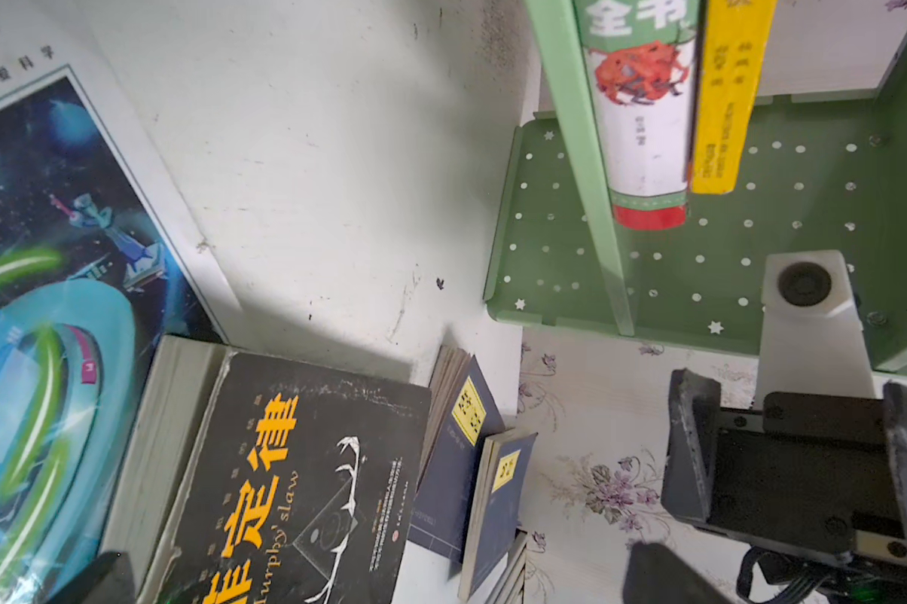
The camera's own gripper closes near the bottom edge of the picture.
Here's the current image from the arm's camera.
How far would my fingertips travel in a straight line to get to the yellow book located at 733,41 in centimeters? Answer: roughly 14.5 centimetres
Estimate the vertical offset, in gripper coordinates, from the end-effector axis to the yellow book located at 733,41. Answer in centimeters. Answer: up: 8.2 centimetres
